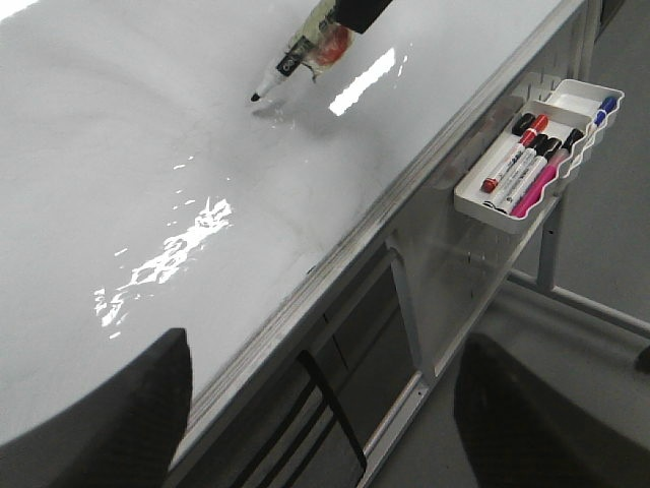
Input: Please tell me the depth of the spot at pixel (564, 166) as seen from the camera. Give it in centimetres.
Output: 58.3 cm
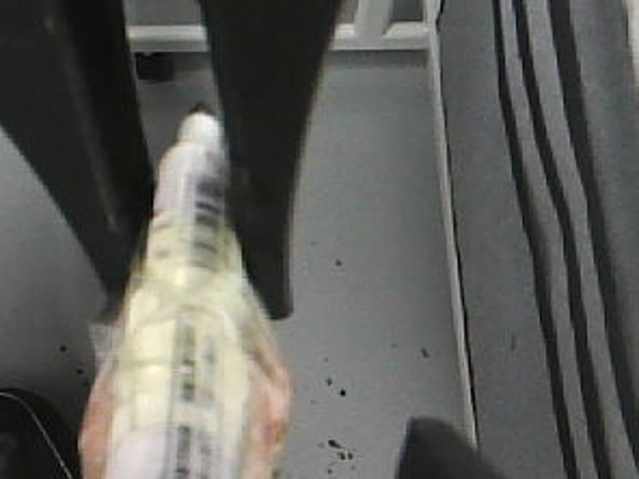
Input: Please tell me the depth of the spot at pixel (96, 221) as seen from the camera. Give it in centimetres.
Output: 14.4 cm
